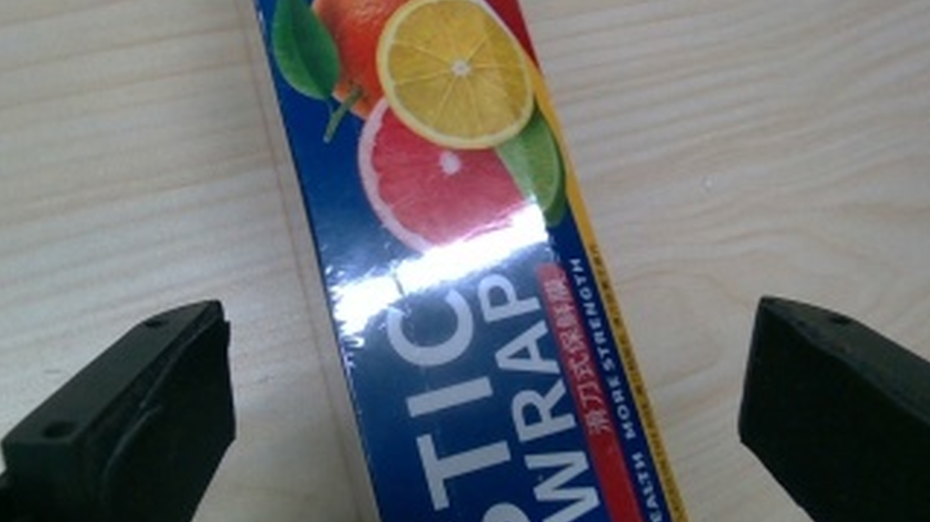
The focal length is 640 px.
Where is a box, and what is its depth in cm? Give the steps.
Pixel: (494, 365)
Edge pixels: (332, 332), (600, 259)
Size in pixels = √((600 - 332)² + (332 - 259)²) = 278 px
Actual size ≈ 4.8 cm
Distance = focal length × actual size / size in pixels = 640 × 4.8 / 278 = 11.1 cm
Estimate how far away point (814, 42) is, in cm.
20.8
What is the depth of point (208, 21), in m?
0.17
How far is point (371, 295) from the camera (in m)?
0.10
